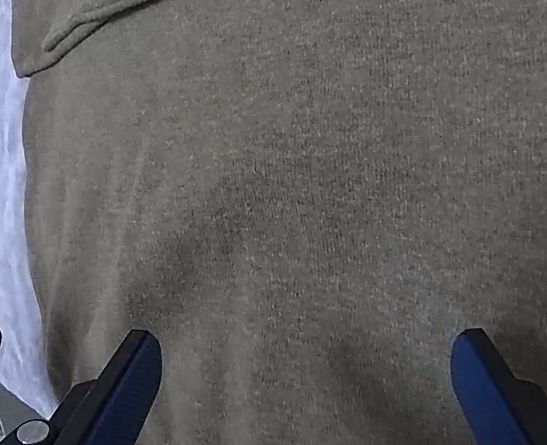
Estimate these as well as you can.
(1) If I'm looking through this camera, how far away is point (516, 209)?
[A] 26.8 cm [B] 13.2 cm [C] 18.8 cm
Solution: B
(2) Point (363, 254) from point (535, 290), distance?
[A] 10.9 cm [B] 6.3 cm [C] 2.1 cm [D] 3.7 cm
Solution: B
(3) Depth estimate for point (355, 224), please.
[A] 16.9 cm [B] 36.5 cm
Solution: A
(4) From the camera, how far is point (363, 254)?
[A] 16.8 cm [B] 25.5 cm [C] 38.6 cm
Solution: A
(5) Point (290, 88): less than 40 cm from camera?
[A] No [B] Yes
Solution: B
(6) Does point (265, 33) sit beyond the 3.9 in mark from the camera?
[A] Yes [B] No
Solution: A
